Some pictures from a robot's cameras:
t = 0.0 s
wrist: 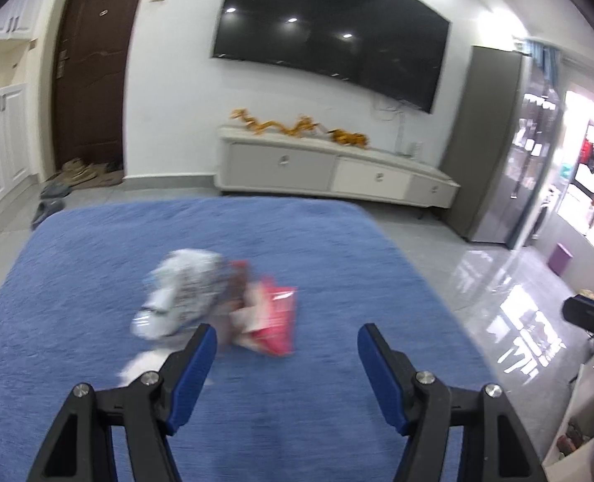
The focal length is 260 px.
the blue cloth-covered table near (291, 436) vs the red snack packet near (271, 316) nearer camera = blue cloth-covered table
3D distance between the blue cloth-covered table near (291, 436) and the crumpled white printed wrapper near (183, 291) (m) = 0.15
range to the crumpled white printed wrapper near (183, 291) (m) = 0.20
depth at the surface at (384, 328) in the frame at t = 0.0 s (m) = 0.25
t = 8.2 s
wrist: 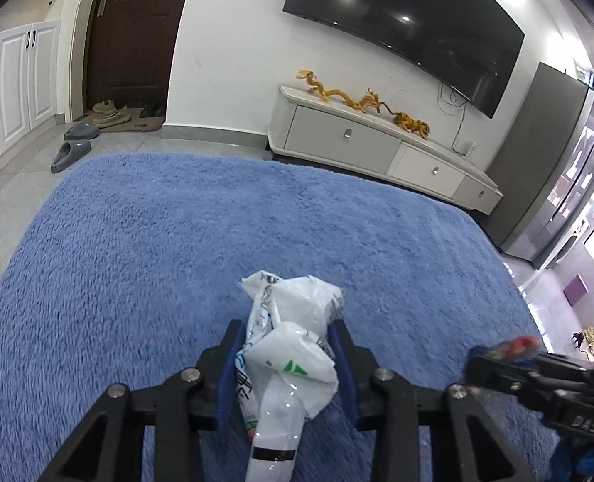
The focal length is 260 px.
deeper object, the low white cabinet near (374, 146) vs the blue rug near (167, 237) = low white cabinet
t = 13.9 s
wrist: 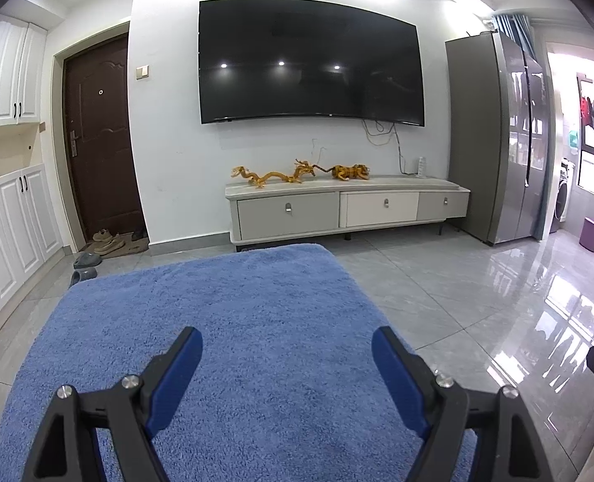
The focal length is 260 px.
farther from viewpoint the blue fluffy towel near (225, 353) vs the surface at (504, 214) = surface at (504, 214)
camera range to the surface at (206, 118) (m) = 1.30
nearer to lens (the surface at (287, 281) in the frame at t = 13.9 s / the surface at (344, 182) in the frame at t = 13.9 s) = surface at (287, 281) in the frame at t = 13.9 s
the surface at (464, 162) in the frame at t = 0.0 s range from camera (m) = 1.73
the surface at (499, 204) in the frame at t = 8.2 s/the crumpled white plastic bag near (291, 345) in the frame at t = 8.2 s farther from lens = surface at (499, 204) in the frame at t = 8.2 s
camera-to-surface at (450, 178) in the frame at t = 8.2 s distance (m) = 1.41
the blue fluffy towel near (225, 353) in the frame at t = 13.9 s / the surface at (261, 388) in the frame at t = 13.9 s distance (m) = 0.07
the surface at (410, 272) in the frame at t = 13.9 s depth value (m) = 1.31
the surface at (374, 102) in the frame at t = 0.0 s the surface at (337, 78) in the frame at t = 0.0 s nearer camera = surface at (337, 78) in the frame at t = 0.0 s
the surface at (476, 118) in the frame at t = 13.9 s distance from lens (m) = 1.47
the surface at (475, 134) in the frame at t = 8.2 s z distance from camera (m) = 1.49
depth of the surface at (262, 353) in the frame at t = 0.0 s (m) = 0.20
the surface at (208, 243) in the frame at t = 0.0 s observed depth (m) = 0.30
